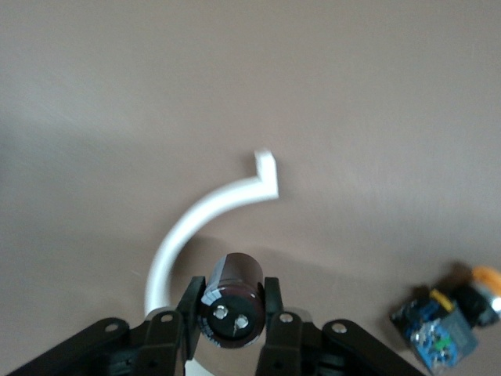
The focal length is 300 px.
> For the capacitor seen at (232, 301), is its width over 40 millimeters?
no
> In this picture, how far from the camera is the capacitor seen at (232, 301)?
The depth of the capacitor seen at (232, 301) is 13 centimeters.
